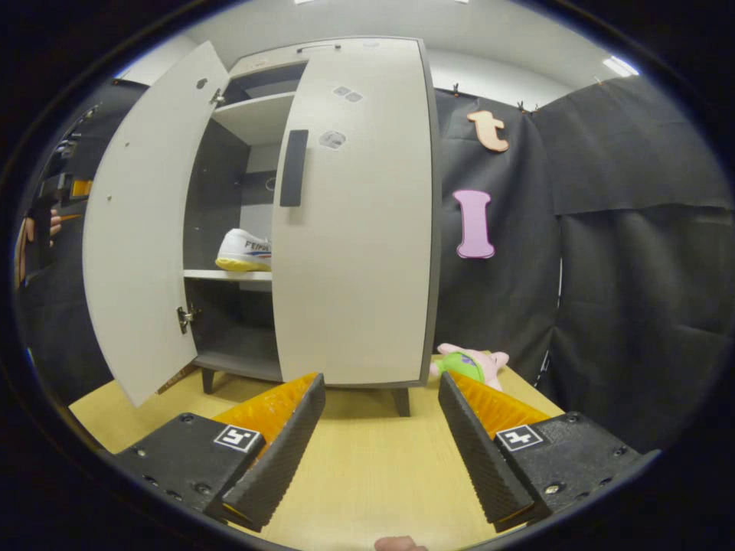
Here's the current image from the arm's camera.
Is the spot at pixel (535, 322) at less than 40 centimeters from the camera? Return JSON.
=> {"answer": false}
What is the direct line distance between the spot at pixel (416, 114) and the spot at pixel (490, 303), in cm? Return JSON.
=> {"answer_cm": 81.9}
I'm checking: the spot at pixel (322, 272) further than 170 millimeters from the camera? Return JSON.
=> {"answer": true}
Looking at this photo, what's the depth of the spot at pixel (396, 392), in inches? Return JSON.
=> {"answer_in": 16.3}
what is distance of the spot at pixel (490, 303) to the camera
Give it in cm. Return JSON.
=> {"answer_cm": 89.1}
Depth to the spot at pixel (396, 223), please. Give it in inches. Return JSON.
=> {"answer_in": 14.6}
